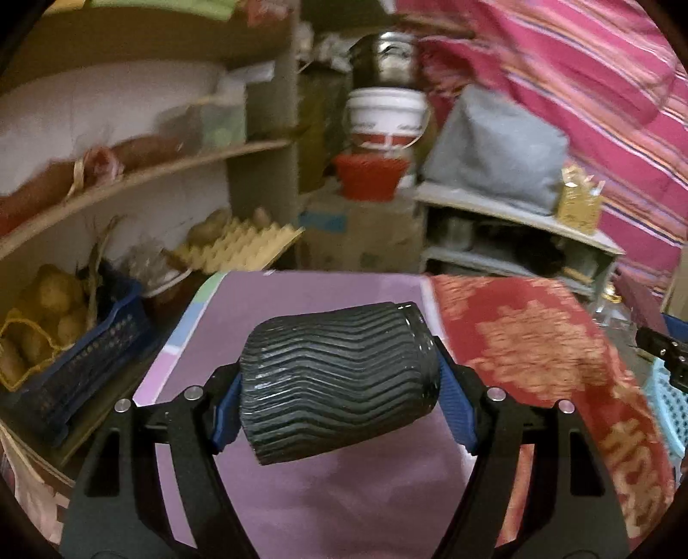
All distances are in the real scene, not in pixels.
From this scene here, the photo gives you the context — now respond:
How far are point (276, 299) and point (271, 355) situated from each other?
31.3 cm

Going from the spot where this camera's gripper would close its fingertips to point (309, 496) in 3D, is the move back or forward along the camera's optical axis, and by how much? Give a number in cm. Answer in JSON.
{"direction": "forward", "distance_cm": 3.3}

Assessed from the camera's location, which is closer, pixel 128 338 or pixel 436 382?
pixel 436 382

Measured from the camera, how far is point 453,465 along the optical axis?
18.3cm

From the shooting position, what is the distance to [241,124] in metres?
0.544

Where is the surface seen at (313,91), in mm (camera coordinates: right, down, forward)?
(-107, -629, 759)

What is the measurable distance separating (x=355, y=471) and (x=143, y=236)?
64.0 centimetres

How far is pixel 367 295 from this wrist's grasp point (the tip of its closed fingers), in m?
0.275

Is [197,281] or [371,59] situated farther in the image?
[371,59]

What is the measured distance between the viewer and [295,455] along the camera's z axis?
0.079 meters

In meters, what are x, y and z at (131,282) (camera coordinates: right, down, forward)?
(-0.372, 0.015, 0.355)

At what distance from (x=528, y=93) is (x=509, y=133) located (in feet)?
1.241

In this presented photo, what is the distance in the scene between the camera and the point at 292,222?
78.1 centimetres

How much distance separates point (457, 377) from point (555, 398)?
28.5 cm

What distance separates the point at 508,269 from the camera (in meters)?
0.781

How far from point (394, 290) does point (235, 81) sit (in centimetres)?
71.8

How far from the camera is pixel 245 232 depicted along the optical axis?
74.5cm

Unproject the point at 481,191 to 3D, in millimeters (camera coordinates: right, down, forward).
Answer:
(468, -282, 791)

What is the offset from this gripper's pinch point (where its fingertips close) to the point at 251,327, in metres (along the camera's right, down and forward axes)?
(-0.126, 0.038, 0.211)

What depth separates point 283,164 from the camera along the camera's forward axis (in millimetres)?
698

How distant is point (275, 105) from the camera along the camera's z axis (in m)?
0.612

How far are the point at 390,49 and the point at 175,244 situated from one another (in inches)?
36.63

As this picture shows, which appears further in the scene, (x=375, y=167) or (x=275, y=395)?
(x=375, y=167)

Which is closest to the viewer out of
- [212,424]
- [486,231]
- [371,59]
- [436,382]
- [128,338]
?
[212,424]

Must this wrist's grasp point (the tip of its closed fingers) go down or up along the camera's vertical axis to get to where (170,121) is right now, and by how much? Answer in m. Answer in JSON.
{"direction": "up", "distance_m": 0.374}

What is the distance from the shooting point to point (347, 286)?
1.372ft

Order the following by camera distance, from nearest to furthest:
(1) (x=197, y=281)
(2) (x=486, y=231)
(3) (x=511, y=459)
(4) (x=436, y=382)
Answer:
(3) (x=511, y=459) < (4) (x=436, y=382) < (1) (x=197, y=281) < (2) (x=486, y=231)
